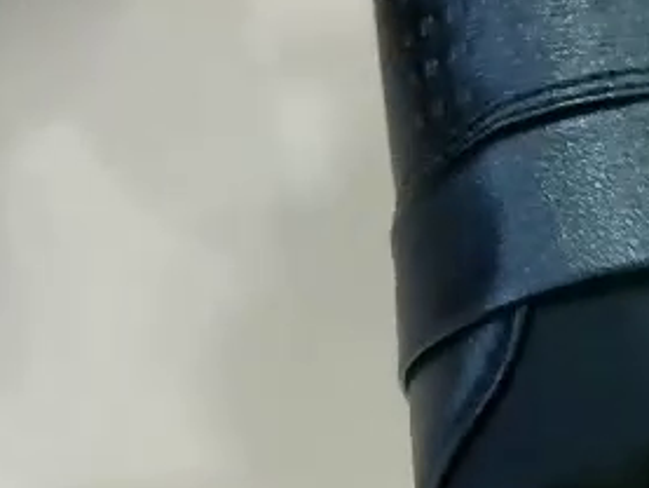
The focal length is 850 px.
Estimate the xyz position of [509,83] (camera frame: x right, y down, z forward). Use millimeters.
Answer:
(22, -19, 99)

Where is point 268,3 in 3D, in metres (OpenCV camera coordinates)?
(-0.025, -0.102, 0.353)

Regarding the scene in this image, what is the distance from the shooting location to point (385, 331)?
370 millimetres

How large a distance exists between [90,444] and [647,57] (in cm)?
34.4

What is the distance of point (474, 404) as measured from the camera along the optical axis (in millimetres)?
95

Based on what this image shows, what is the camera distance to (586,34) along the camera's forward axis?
0.314 feet

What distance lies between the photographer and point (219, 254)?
0.37 metres

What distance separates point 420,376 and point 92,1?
0.30 meters

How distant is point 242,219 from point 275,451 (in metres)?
0.11

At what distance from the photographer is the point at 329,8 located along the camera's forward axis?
1.157 feet

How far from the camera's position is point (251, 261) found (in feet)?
1.21

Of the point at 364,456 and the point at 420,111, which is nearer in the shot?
the point at 420,111

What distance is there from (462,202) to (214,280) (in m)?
0.28

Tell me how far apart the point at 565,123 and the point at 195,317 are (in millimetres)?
294

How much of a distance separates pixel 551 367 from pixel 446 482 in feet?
0.07

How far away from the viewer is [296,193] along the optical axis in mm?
364

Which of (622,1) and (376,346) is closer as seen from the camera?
(622,1)

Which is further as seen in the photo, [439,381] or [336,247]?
[336,247]

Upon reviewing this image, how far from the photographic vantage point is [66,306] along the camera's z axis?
1.224 feet

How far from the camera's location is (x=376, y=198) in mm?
363

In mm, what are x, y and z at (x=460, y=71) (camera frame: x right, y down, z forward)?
(16, -22, 103)
